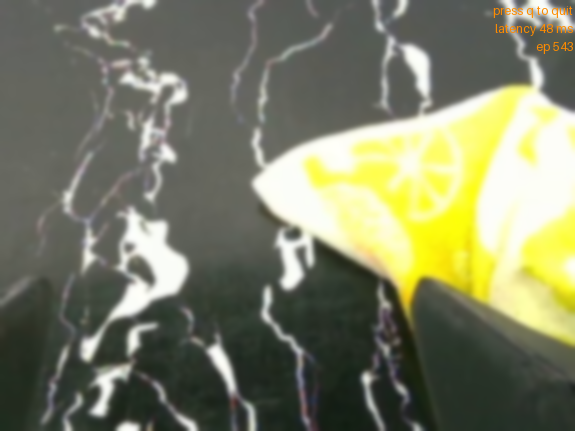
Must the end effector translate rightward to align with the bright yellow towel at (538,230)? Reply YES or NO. YES
